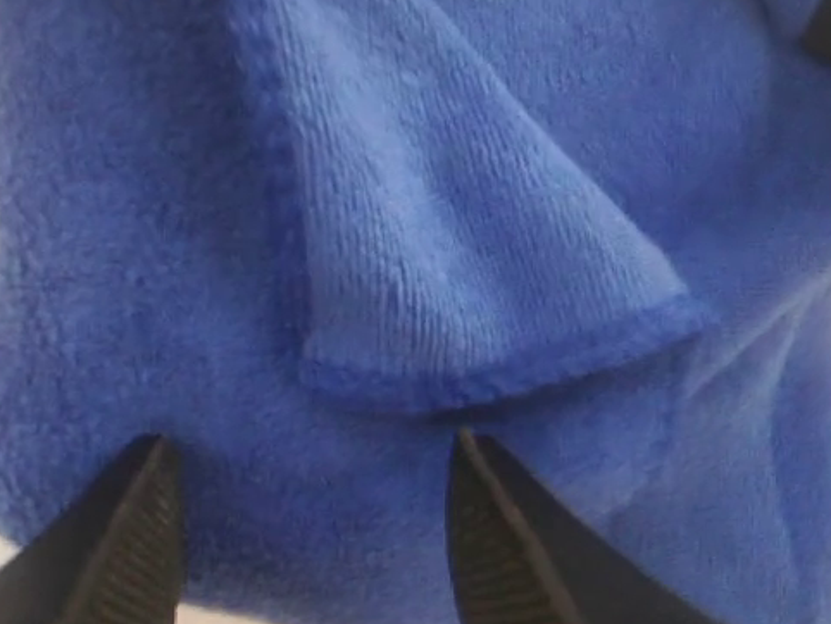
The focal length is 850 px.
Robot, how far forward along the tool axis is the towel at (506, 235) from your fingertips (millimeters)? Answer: 31 millimeters
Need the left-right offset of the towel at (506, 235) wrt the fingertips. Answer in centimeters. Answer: Right by 3.2 centimeters
